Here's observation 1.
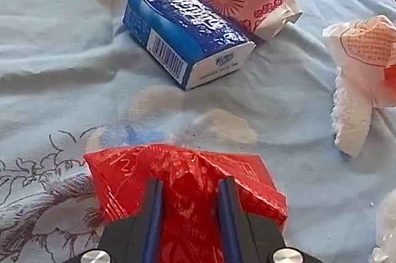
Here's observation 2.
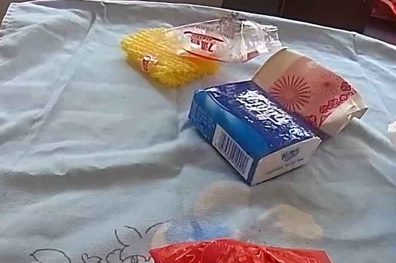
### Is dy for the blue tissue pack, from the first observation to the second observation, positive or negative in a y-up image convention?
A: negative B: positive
A

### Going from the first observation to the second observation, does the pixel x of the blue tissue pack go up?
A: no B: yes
B

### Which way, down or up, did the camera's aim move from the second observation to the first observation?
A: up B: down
B

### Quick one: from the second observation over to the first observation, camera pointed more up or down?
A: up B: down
B

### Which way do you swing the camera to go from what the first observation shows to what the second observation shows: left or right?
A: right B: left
B

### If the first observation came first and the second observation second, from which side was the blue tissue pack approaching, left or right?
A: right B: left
B

